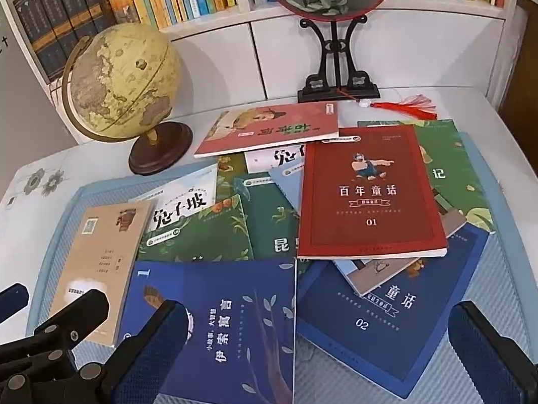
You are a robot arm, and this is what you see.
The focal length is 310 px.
- If you cut the photo vertically between the red book @ 366,195 and the green book @ 212,234, would the green book @ 212,234 be on the left-hand piece?
[A] no
[B] yes
- B
- Laying a cloth over one half of the frame, left or right, which half leaves the red book @ 366,195 uncovered?
[A] left
[B] right
- A
